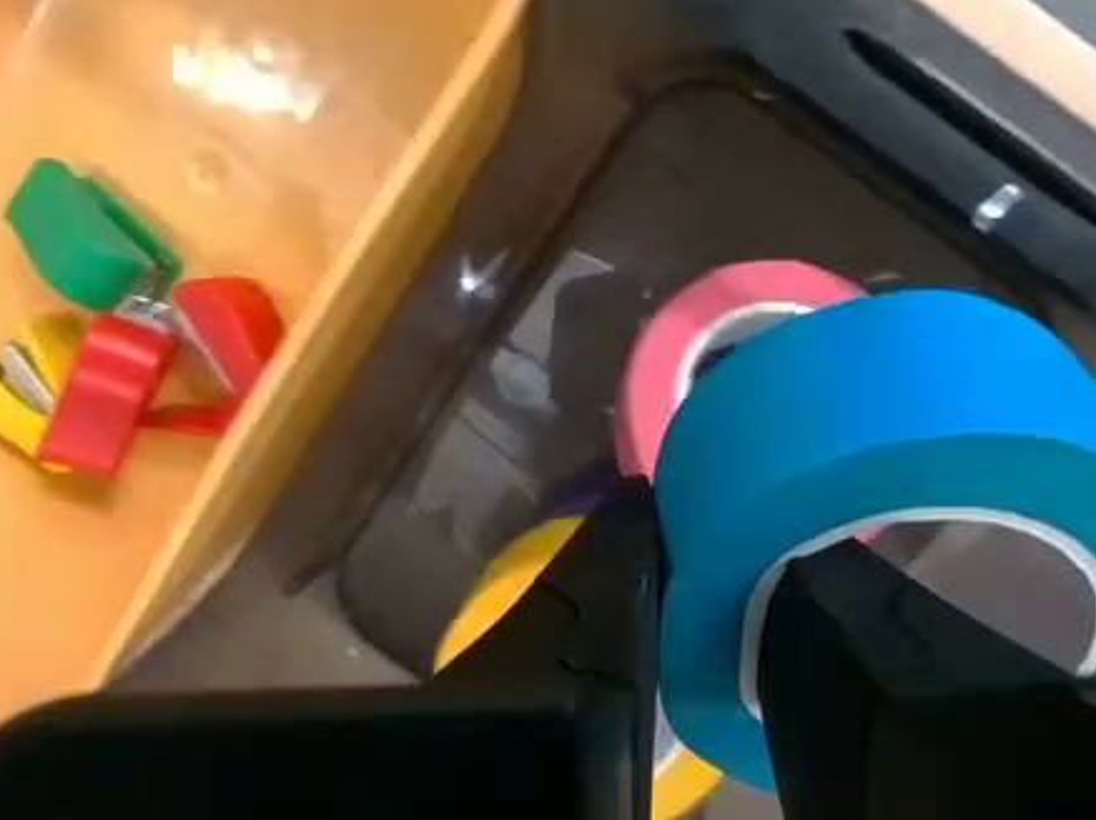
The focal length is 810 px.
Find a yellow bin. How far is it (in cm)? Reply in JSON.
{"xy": [259, 66], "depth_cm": 19.6}
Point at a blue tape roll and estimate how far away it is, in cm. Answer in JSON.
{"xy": [906, 407], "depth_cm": 7.7}
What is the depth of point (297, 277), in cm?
20.5
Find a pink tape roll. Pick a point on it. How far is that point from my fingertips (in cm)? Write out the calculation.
Where the fingertips would meet: at (707, 504), depth ~ 10.9 cm
Pink tape roll: at (746, 297), depth ~ 16.0 cm
Ahead = object depth - fingertip depth = 16.0 - 10.9 = 5.1 cm
Right of the fingertips ~ 1.2 cm
Down from the fingertips ~ -3.2 cm
Total distance = sqrt(ahead**2 + right**2 + down**2) = sqrt(5.1**2 + 1.2**2 + (-3.2)**2) = 6.1 cm
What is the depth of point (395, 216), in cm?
12.5
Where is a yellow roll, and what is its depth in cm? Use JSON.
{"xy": [683, 778], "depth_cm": 16.3}
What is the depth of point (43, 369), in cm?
20.2
